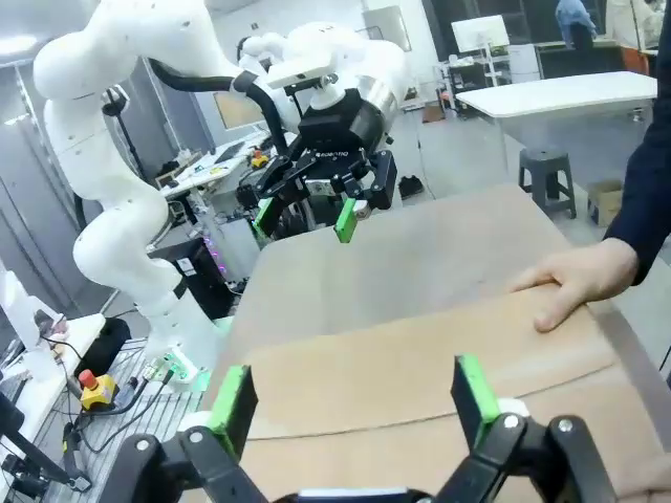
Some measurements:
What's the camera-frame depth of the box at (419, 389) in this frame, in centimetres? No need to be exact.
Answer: 29 centimetres
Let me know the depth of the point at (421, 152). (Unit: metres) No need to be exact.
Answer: 3.71 metres
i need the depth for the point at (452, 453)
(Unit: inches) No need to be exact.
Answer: 9 inches
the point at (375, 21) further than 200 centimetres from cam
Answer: yes
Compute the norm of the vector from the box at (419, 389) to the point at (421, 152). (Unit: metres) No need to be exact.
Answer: 3.72 metres
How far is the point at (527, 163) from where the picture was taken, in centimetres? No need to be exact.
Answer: 198 centimetres
